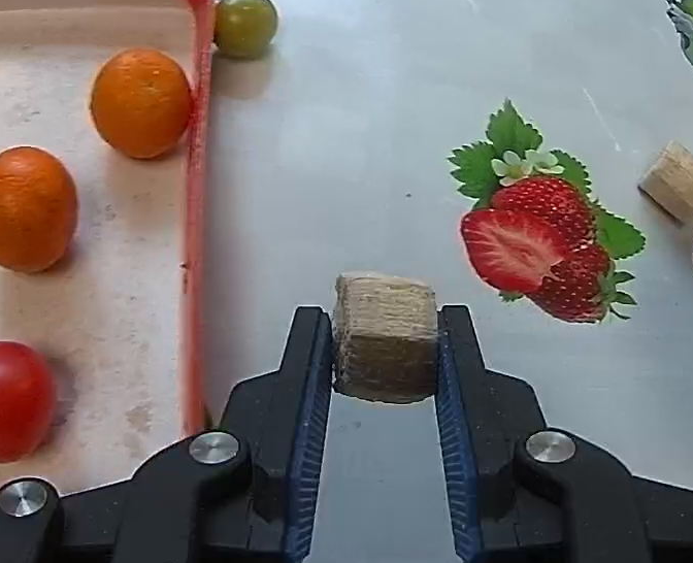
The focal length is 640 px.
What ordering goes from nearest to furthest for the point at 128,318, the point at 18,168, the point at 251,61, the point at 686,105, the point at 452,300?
the point at 18,168
the point at 128,318
the point at 452,300
the point at 251,61
the point at 686,105

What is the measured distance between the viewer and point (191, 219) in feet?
0.573

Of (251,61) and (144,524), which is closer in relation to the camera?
(144,524)

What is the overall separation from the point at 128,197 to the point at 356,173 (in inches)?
3.13

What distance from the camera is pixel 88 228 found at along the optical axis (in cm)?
19.4

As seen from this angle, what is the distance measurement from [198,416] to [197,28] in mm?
156

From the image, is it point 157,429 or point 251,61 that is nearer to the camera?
point 157,429

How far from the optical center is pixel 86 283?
0.185m

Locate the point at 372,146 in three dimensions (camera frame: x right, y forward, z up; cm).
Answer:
(0.9, 22.8, 4.9)

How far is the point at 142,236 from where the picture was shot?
7.71 inches

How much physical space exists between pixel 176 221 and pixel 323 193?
5.1 cm

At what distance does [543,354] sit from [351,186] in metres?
0.087

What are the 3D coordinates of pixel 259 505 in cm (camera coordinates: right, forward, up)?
(-1.2, 8.1, -3.0)

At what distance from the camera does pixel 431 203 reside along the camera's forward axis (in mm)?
221

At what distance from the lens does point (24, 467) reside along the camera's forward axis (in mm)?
158

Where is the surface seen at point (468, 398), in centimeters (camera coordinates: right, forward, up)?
(1.9, 9.6, -1.8)

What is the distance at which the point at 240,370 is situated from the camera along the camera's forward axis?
0.605ft

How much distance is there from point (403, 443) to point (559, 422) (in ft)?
0.167

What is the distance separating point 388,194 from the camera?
219 mm

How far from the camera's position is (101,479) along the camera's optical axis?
0.529ft

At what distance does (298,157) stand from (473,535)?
0.167m

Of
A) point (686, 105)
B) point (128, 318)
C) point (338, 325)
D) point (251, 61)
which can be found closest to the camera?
point (338, 325)

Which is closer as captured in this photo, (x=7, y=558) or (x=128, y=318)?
(x=7, y=558)
